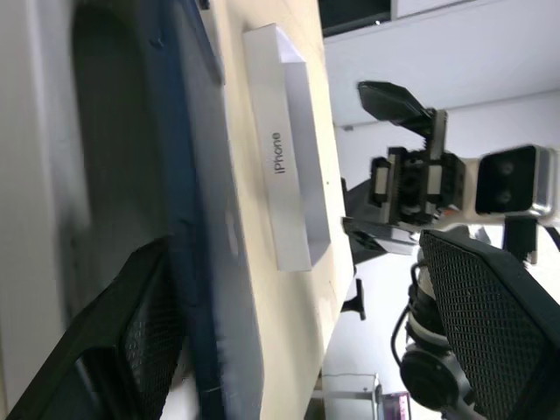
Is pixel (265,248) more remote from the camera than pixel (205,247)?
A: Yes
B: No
A
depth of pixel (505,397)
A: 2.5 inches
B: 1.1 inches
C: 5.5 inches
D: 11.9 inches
A
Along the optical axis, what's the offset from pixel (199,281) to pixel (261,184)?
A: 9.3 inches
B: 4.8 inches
A
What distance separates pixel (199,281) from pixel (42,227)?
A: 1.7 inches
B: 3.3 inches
A
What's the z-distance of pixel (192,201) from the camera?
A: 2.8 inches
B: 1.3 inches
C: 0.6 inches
A
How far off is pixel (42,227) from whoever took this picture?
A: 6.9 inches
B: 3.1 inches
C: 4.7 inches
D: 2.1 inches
B
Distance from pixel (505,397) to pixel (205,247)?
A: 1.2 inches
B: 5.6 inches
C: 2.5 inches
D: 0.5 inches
C
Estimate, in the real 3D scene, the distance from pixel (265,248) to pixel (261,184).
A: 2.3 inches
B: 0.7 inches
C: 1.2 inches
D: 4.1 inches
A
